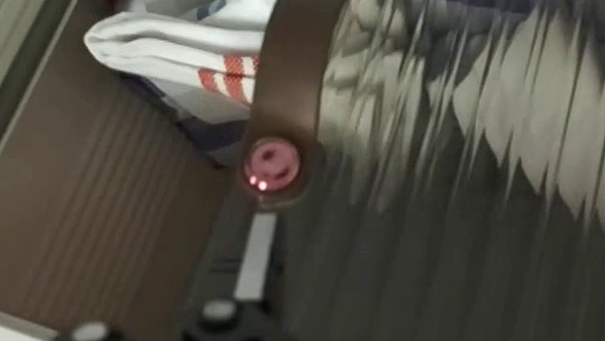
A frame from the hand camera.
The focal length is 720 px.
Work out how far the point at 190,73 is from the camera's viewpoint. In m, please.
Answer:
Somewhere near 0.353 metres.
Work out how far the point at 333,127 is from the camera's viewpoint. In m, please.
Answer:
Somewhere near 0.211 metres.
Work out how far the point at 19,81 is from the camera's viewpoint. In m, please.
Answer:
Somewhere near 0.382 metres.
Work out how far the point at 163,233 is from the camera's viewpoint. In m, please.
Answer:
Somewhere near 0.535 metres.
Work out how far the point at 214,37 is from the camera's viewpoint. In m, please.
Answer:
Somewhere near 0.347 metres.
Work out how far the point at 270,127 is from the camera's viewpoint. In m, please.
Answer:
Somewhere near 0.204 metres.
